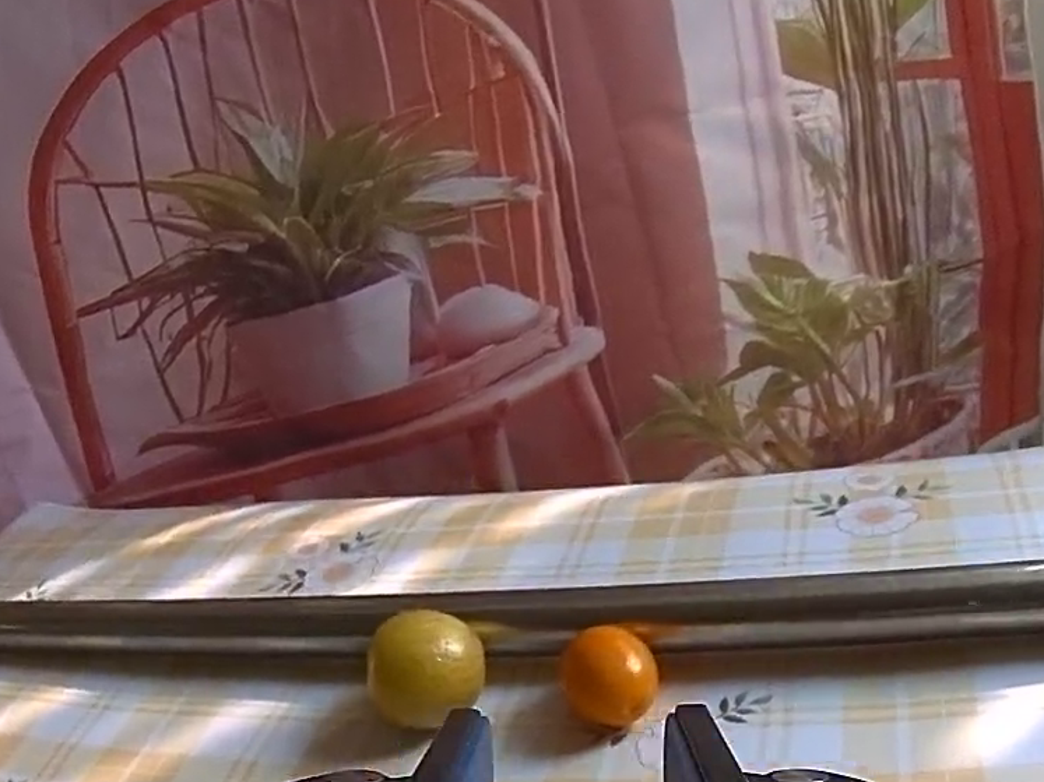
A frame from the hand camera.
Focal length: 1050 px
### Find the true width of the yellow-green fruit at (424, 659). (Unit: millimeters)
around 46 millimetres

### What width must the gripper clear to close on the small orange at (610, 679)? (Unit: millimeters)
around 37 millimetres

